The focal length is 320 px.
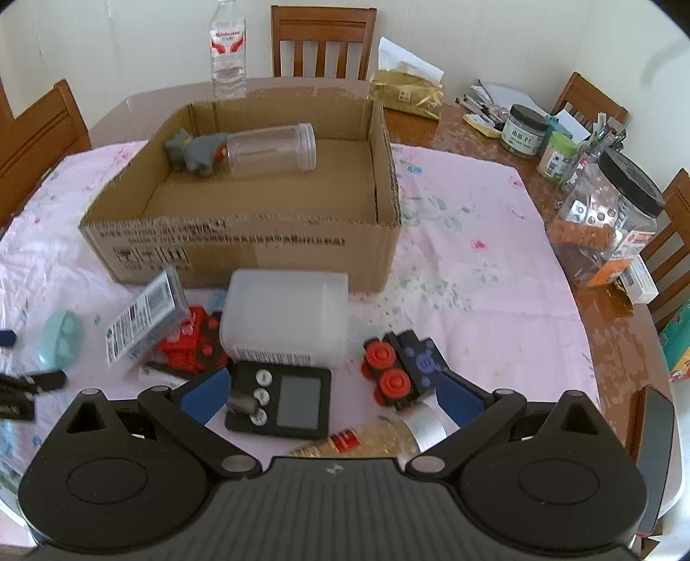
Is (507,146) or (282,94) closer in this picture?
(507,146)

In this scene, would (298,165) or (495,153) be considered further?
(495,153)

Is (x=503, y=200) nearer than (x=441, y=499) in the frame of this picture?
No

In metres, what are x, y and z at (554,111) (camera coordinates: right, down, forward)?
(0.971, -0.818, 0.995)

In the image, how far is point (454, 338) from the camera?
245 mm

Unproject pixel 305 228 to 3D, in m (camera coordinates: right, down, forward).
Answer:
(-0.019, -0.043, 0.199)

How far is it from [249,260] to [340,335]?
86 mm

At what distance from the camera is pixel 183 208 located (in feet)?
0.956

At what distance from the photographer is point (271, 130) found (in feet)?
0.974

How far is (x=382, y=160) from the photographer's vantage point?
0.933 ft

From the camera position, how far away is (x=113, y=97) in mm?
1028

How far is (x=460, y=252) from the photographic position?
299mm

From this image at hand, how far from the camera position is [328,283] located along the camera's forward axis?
21.9cm

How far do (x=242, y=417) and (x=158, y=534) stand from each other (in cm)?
17.0

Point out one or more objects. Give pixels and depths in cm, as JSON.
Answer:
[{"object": "box", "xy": [242, 250], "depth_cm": 21.6}, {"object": "jar", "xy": [270, 149], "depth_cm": 29.8}, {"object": "grey toy", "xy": [194, 151], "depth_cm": 29.6}, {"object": "white tub", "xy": [286, 314], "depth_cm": 20.5}, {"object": "timer", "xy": [280, 398], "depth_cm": 20.4}, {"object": "red toy", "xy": [189, 345], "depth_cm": 19.9}]

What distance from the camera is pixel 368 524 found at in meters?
0.041

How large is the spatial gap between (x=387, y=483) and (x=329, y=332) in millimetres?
150

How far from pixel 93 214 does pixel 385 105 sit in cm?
48.0
